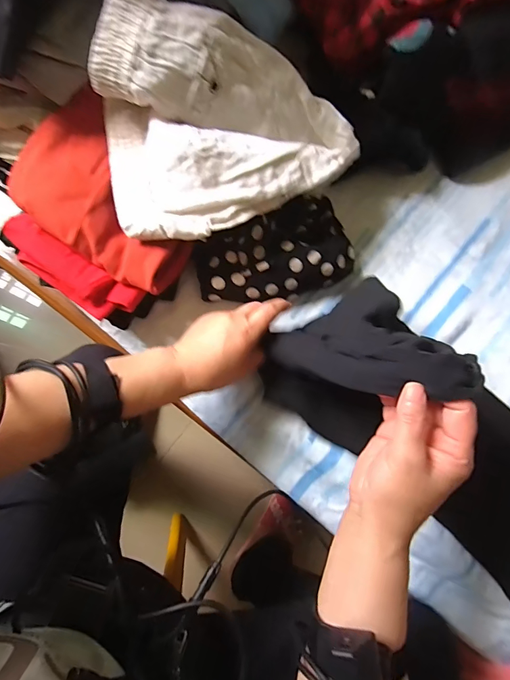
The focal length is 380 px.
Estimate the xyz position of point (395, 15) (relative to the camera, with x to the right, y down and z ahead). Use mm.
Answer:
(153, -354, 417)

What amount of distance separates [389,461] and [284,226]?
30.6 cm

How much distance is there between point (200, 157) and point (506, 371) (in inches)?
17.49

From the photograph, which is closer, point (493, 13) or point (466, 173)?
point (493, 13)

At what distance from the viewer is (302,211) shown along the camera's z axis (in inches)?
19.12

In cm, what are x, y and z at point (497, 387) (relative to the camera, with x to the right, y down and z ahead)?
(29.9, 5.9, 48.4)

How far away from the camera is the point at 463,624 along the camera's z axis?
0.469 meters

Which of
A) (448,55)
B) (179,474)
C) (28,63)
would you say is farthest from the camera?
(179,474)

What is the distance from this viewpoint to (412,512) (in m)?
0.286

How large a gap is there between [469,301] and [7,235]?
568 millimetres

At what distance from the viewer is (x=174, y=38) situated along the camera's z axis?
0.368 meters

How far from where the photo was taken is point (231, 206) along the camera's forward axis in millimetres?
406

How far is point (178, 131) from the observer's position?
39.3cm

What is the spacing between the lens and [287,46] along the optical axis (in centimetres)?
48.1

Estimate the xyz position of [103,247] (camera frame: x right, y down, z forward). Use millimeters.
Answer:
(-168, -102, 420)

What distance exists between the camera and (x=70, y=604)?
14.11 inches

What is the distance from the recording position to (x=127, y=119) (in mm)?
423

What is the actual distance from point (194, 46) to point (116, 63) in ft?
0.257

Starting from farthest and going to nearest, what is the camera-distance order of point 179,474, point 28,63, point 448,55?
point 179,474, point 448,55, point 28,63

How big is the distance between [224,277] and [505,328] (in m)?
0.364

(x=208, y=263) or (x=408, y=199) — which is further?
(x=408, y=199)

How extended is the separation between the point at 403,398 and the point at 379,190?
33.9 centimetres
